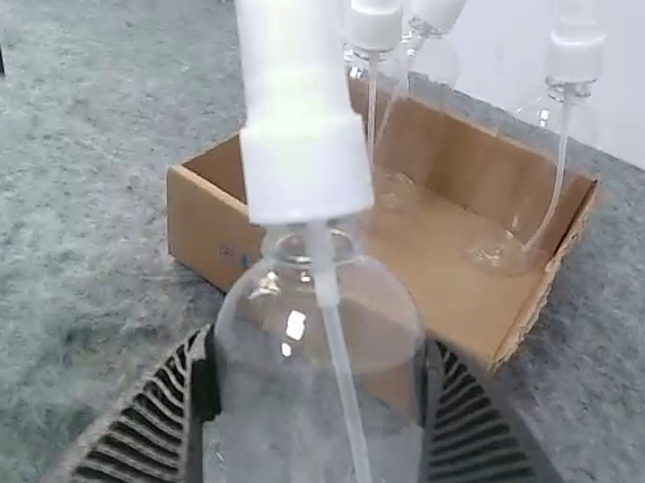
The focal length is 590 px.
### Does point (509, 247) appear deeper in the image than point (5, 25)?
no

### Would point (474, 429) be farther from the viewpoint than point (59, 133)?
no

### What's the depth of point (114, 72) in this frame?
Close to 16 inches.

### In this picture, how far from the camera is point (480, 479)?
Looks like 3 inches.

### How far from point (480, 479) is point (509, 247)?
~10 inches

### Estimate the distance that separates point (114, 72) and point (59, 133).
~3 inches

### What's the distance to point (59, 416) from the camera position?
Maybe 9 inches.

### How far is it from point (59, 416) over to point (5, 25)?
Best guess: 13 inches.

